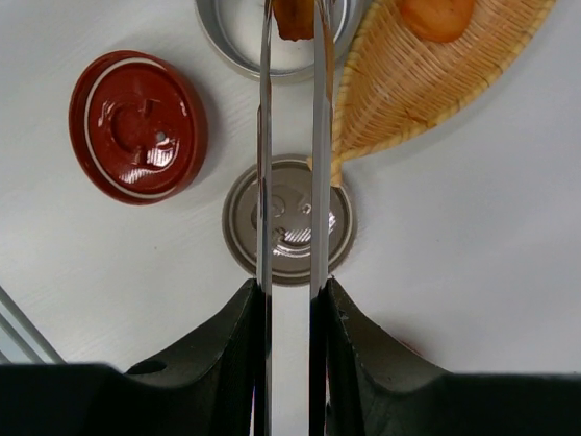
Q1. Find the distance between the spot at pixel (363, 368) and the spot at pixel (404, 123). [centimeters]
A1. 26.8 centimeters.

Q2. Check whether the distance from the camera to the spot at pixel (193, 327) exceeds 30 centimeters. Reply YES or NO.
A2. YES.

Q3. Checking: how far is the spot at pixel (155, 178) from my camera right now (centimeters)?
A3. 33.6 centimeters.

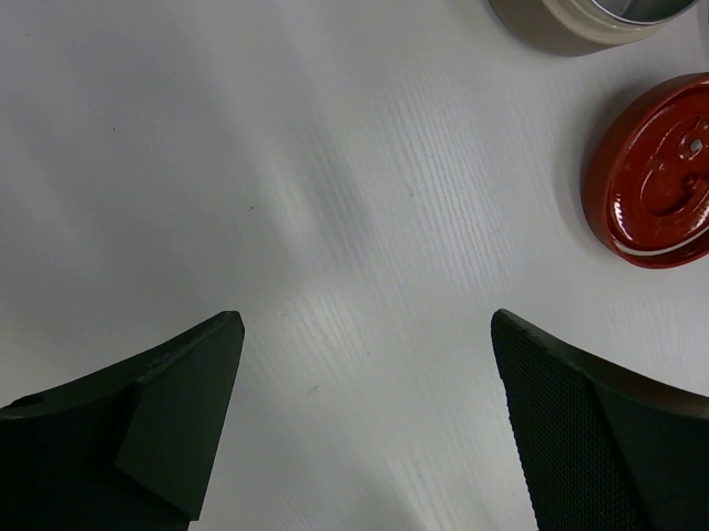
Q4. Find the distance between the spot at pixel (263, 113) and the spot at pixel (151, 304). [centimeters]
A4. 11.0 centimeters.

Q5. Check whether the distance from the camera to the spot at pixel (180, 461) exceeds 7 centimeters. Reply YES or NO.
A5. YES.

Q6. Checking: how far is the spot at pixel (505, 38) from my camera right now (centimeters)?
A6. 23.6 centimeters.

